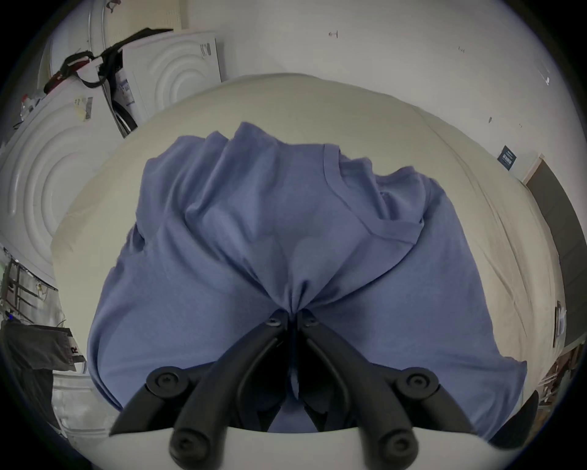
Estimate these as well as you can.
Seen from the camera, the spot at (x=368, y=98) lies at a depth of 65.3 cm.
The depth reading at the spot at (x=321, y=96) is 72.3 cm.
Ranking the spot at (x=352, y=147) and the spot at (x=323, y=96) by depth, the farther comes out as the spot at (x=323, y=96).
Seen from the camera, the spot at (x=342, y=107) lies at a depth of 73.5 cm.
